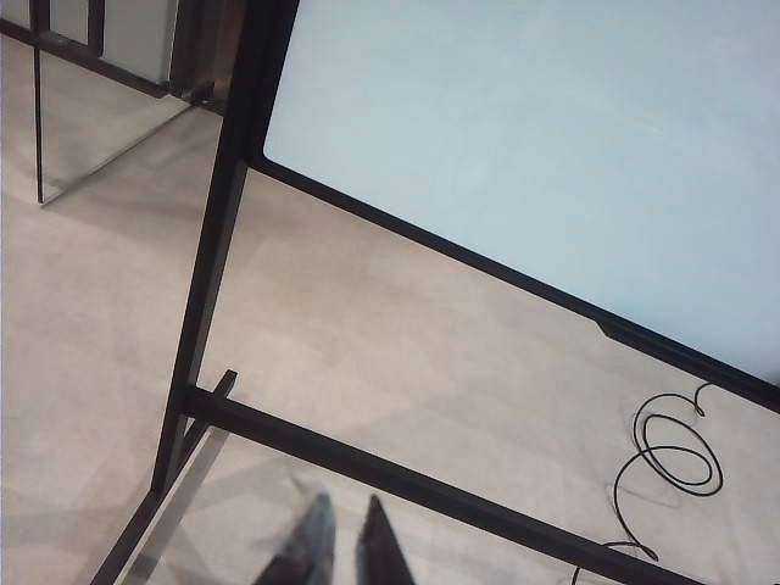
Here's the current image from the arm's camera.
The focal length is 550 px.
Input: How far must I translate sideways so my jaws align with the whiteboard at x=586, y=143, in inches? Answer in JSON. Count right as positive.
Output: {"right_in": 6.5}
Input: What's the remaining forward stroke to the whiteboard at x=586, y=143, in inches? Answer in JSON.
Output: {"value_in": 16.3}
